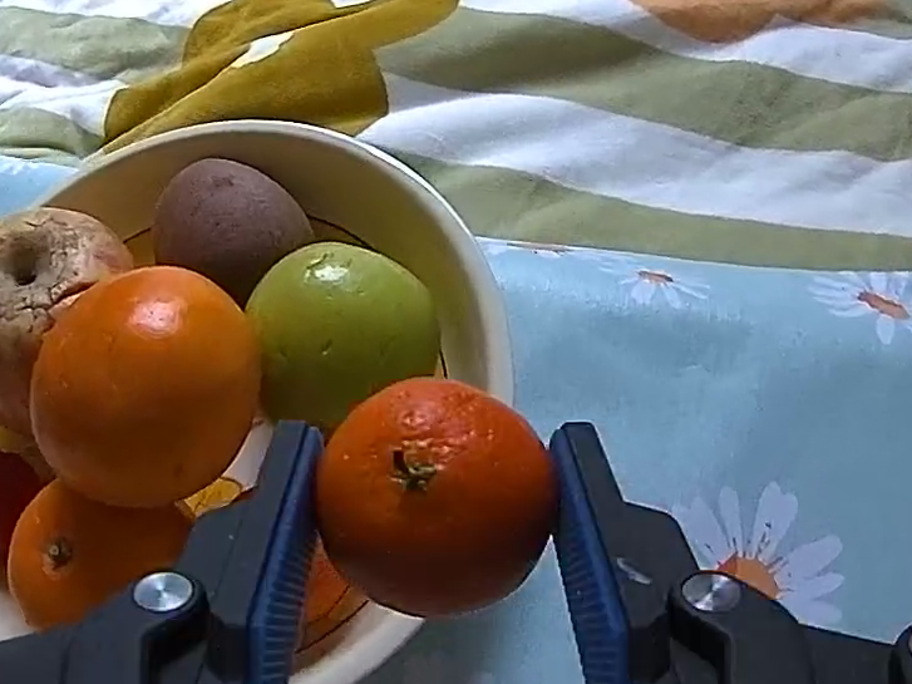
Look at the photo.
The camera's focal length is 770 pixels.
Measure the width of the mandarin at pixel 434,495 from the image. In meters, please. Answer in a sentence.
The breadth of the mandarin at pixel 434,495 is about 0.034 m.
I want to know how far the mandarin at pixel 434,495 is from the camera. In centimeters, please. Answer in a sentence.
The camera is separated from the mandarin at pixel 434,495 by 9.9 cm.
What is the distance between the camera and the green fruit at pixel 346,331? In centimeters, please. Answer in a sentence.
From the lens, the green fruit at pixel 346,331 is about 18.8 cm away.
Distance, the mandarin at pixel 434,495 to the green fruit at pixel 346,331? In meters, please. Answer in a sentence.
The distance of the mandarin at pixel 434,495 from the green fruit at pixel 346,331 is about 0.092 m.
